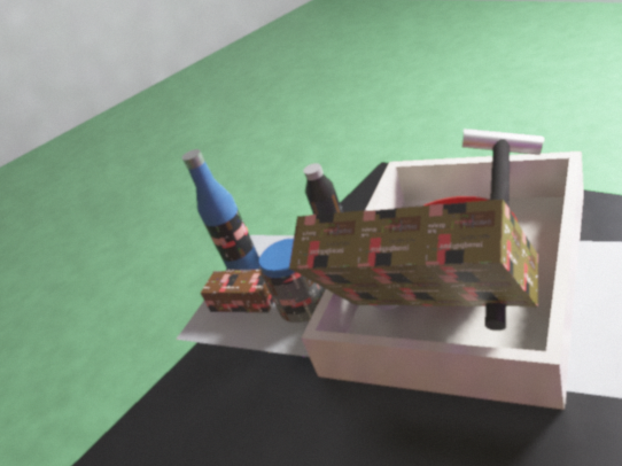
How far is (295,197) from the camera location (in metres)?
2.377

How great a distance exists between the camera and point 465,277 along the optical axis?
60.7cm

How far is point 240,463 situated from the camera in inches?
28.01

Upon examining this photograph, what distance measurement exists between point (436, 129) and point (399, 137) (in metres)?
0.157

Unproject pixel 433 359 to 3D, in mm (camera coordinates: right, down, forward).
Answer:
(138, 143, 668)

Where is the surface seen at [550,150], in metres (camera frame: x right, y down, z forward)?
(0.856, -0.294, 2.099)

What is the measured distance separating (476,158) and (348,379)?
0.416 meters

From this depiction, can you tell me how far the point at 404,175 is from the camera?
3.280ft

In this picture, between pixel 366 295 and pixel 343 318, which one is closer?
pixel 366 295

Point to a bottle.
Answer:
(320, 191)

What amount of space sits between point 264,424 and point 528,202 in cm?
52.7

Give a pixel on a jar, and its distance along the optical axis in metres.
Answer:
(288, 285), 0.822 metres

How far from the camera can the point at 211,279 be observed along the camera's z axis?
951 millimetres

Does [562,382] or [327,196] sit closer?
[562,382]

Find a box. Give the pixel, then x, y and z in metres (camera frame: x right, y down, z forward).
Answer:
(419, 255), at (0.109, 0.022, 0.593)

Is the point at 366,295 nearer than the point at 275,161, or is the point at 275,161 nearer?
the point at 366,295

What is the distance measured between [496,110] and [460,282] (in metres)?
1.996

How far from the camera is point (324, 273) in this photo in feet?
2.202

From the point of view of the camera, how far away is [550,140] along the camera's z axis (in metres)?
2.151

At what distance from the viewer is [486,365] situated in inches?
25.22
